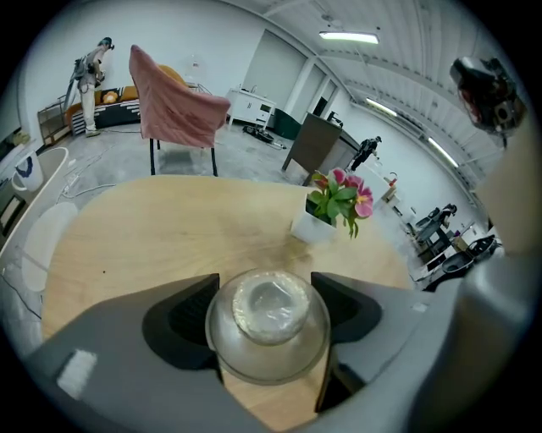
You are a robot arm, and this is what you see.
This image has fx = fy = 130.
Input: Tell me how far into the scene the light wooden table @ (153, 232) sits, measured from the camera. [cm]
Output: Approx. 14.6 centimeters.
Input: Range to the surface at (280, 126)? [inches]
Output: Approx. 129.9 inches.
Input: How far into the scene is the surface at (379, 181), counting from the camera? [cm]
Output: Approx. 195.3 centimeters.
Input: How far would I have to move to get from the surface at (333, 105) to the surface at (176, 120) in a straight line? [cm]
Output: Approx. 577.8 centimeters.
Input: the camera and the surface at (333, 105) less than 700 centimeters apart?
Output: Yep.
